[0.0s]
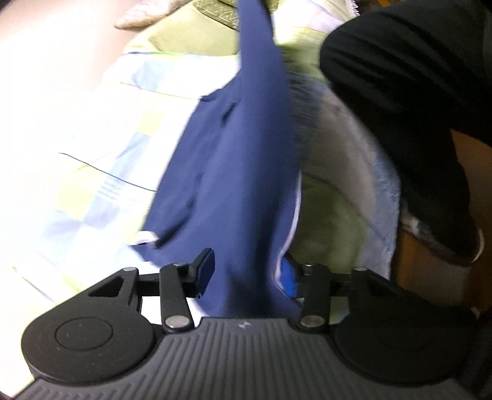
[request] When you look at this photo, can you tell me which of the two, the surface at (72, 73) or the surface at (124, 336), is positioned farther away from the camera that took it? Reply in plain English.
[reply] I'd go with the surface at (72, 73).
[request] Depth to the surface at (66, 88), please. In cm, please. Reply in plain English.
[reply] Its depth is about 81.7 centimetres.
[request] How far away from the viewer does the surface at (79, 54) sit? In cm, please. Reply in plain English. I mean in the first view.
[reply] 84.3 centimetres.
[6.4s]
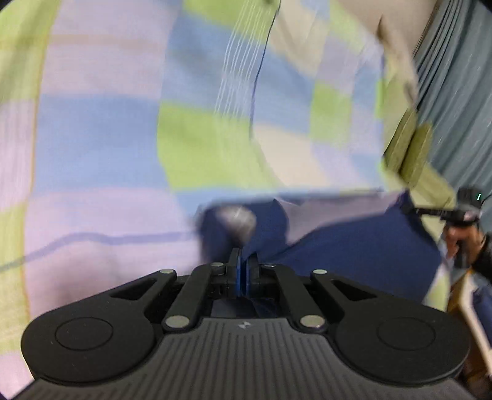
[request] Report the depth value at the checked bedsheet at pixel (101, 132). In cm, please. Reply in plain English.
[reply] About 23.6 centimetres from the camera.
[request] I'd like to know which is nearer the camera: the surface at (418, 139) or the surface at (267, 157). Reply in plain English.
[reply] The surface at (267, 157), by the look of it.
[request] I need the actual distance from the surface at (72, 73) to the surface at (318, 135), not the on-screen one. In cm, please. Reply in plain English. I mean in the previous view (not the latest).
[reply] It's about 133.7 centimetres.
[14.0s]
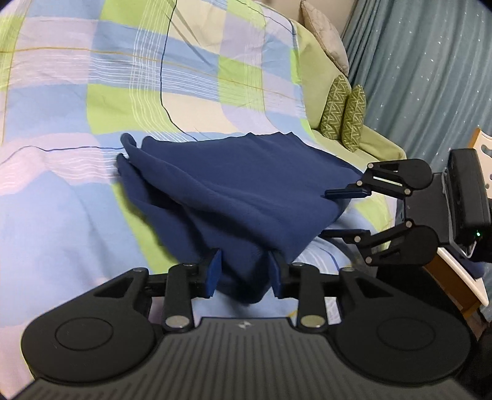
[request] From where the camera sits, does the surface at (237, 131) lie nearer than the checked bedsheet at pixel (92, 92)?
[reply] no
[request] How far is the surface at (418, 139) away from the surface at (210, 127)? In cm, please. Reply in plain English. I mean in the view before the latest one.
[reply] The distance is about 113.5 centimetres.
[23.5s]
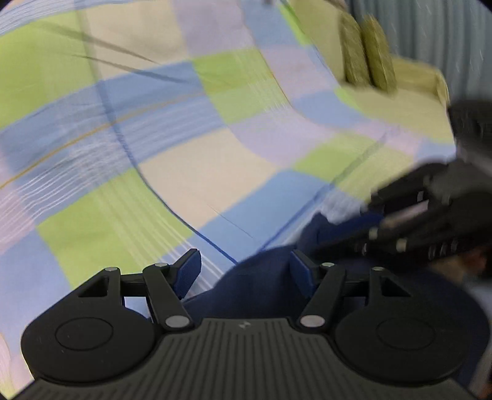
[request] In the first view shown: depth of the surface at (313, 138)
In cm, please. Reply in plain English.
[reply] I'd estimate 24.2 centimetres.
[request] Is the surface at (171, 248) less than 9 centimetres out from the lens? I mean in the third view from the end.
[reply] no
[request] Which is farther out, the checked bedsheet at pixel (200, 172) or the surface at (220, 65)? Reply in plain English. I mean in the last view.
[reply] The surface at (220, 65) is further away.
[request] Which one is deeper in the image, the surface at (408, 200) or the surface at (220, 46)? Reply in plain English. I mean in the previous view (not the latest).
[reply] Probably the surface at (220, 46).
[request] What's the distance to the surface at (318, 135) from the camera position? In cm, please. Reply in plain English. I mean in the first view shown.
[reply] 24.5 centimetres, roughly.
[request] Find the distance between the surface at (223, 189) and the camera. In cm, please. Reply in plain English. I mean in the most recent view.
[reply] 29.5 centimetres, roughly.
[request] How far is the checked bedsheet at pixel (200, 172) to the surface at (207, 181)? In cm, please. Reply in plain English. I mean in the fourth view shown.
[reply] ~2.0 centimetres
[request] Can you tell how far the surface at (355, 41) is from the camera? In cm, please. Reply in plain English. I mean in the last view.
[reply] 72.7 centimetres, roughly.
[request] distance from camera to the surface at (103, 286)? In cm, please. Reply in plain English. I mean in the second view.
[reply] I'd estimate 13.3 centimetres.
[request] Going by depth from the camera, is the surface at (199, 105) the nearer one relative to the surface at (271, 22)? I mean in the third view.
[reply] yes
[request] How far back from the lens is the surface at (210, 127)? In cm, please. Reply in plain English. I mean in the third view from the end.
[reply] It's roughly 34.2 centimetres from the lens.
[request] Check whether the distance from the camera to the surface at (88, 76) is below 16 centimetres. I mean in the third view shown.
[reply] no
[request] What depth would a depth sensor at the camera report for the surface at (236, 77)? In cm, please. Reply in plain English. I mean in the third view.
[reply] Close to 60.7 centimetres.
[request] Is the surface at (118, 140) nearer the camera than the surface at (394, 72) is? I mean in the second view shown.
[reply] yes
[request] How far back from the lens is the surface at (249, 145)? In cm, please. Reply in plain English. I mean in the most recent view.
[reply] Maybe 36.3 centimetres.
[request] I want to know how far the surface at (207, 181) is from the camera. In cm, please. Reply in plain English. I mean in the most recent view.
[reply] Maybe 30.9 centimetres.
